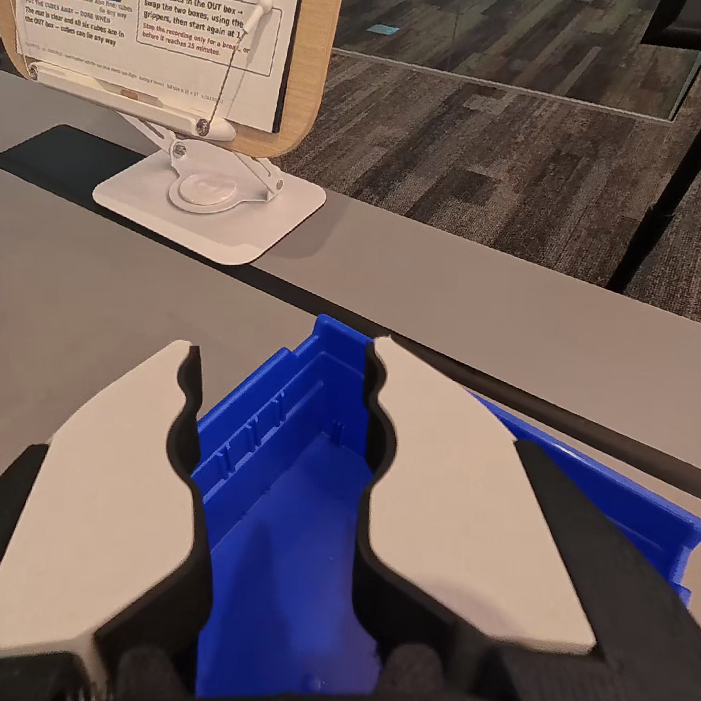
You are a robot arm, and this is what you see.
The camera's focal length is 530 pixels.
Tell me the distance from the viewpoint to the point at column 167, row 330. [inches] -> 17.0 in
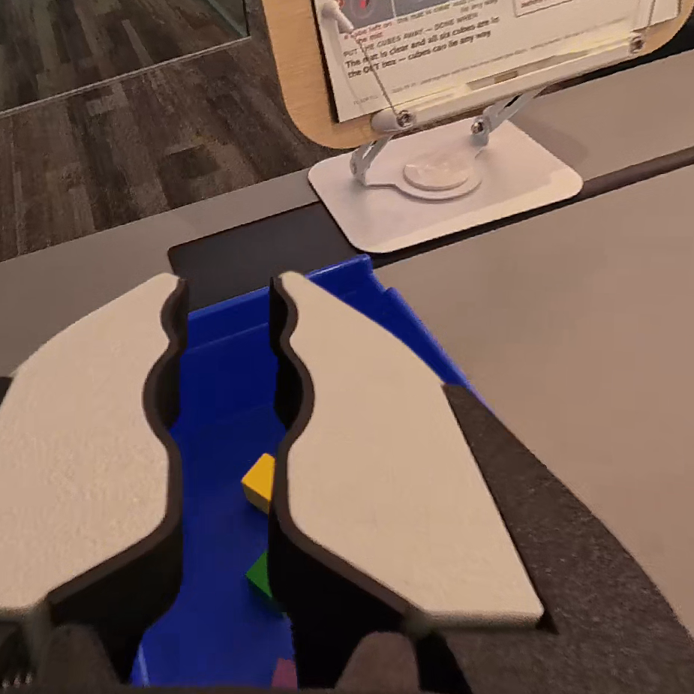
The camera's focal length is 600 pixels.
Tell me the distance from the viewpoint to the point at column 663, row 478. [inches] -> 16.2 in
